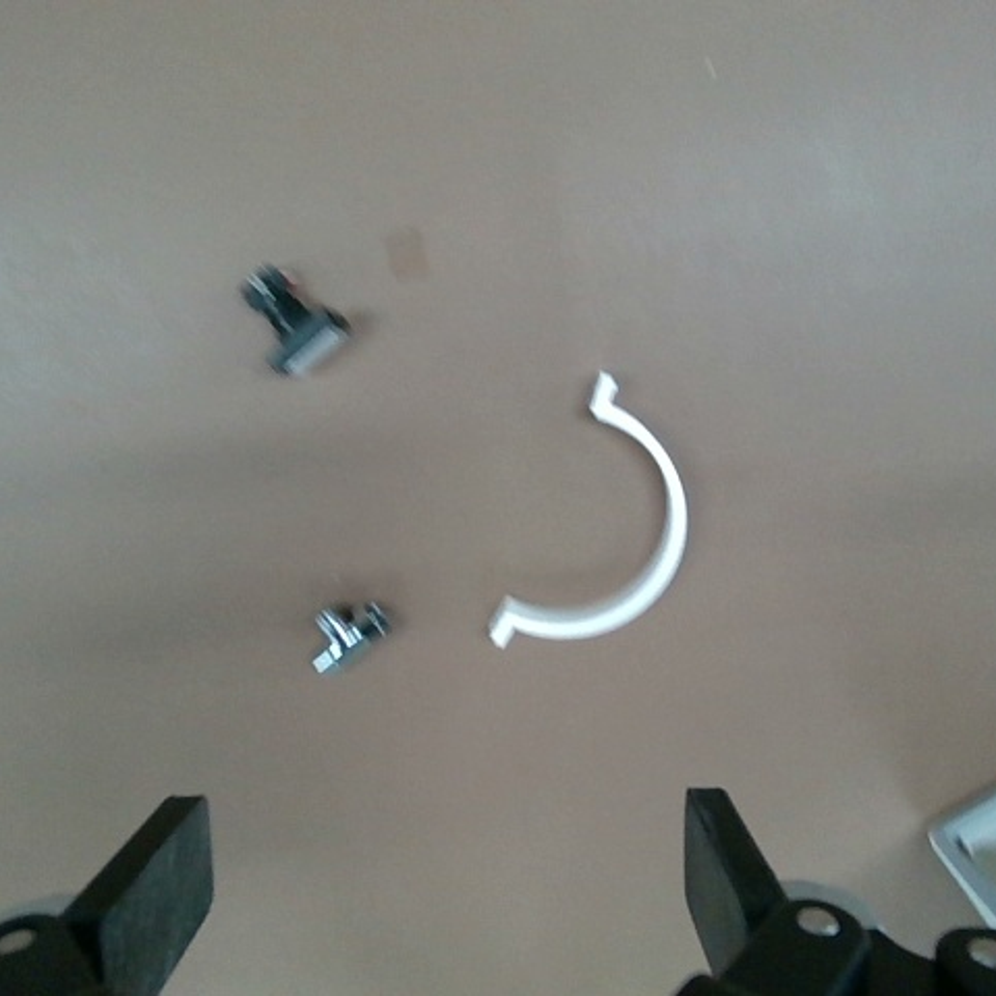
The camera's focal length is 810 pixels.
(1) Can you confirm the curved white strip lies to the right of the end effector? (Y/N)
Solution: Y
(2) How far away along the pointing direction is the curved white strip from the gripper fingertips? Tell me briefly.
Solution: It's 0.387 metres.
